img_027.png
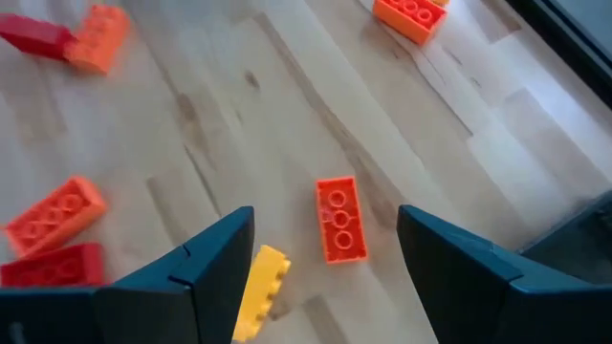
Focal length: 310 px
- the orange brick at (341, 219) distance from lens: 24.0 cm
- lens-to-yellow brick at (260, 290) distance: 21.6 cm
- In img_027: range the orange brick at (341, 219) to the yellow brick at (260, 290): 7.9 cm
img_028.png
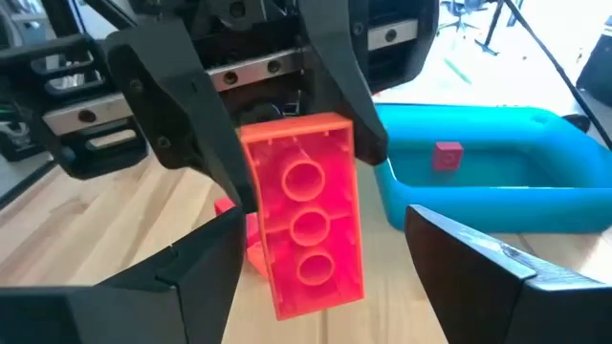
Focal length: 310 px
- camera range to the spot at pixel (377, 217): 35.3 cm
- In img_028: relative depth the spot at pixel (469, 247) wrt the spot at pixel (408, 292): -20.0 cm
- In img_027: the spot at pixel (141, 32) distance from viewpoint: 31.8 cm
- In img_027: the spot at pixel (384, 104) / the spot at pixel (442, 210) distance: 10.8 cm
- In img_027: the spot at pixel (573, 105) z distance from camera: 28.9 cm
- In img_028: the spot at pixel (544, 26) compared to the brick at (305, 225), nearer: the brick at (305, 225)
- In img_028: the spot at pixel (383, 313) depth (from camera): 26.0 cm
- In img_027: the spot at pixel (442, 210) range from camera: 26.2 cm
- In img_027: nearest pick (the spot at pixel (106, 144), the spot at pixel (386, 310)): the spot at pixel (386, 310)
